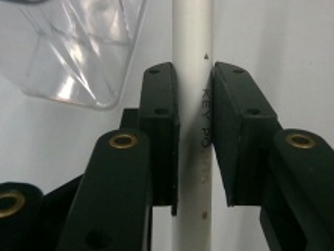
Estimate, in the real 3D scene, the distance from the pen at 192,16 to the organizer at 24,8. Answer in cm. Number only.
5
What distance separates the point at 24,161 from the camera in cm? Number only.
18
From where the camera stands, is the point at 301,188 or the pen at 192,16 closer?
point at 301,188
